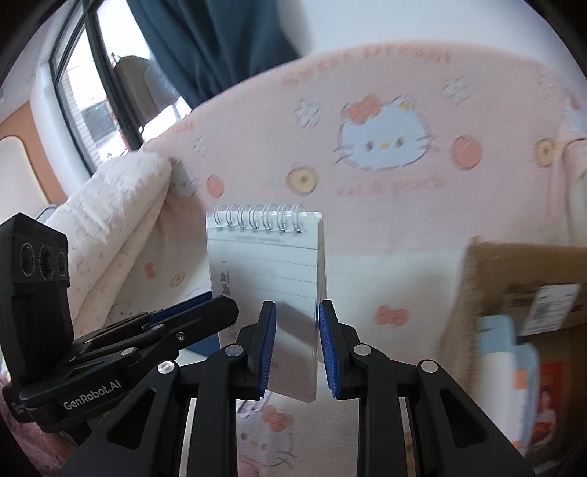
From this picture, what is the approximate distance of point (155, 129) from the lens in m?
1.010

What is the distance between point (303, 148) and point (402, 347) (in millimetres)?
435

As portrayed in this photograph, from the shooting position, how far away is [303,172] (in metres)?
0.486

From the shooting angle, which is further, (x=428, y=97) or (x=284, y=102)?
(x=284, y=102)

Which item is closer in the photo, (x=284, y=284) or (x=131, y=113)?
(x=284, y=284)

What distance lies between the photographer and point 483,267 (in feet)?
0.540

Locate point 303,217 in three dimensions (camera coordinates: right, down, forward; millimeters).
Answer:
(4, -16, 118)

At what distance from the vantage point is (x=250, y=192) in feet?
1.889

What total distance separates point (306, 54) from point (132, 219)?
0.636 m

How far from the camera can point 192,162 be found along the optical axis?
0.610 m

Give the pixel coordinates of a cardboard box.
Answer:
(513, 293)

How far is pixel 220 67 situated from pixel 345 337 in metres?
0.716

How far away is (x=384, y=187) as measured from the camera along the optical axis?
0.421 meters

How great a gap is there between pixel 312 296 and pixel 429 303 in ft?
1.057

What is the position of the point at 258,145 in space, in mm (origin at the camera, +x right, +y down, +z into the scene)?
(-87, -246, 499)

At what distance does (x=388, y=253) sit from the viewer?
1.500 ft

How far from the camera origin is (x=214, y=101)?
1.578 feet

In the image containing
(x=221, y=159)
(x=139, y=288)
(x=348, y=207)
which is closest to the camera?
(x=348, y=207)
